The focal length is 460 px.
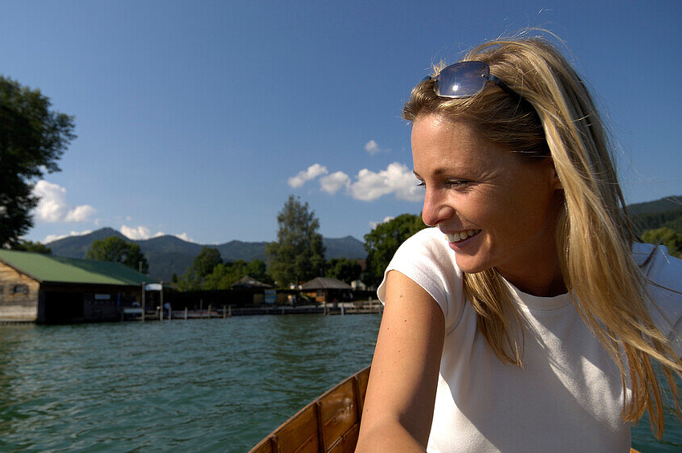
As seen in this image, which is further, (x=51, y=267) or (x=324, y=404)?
(x=51, y=267)

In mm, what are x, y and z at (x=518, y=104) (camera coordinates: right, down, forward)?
(384, -265, 1036)

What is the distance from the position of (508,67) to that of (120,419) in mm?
8637

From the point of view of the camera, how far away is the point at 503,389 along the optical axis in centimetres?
119

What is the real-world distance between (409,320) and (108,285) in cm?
4062

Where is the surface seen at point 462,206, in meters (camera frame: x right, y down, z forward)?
(0.26, -0.04, 1.00)

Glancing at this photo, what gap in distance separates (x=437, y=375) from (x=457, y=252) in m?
0.28

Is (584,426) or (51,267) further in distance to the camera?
(51,267)

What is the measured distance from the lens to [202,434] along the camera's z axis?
22.8 feet

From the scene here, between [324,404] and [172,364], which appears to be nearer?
[324,404]

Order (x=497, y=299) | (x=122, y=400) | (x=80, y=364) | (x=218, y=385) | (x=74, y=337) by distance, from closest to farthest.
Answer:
(x=497, y=299), (x=122, y=400), (x=218, y=385), (x=80, y=364), (x=74, y=337)

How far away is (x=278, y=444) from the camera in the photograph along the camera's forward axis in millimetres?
2601

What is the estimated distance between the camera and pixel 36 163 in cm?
3748

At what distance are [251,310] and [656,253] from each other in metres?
49.6

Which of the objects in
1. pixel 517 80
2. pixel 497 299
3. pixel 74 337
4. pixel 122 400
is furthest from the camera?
pixel 74 337

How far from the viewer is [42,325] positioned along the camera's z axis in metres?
30.3

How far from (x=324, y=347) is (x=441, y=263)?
18489mm

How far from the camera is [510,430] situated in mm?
1171

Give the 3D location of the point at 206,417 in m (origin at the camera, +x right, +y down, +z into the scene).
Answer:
(-2.36, 3.35, 7.96)

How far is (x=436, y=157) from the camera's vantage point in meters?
1.02

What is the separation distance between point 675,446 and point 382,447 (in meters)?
8.41

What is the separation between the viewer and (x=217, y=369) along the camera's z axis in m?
13.2

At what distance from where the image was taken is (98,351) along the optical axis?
16.8m
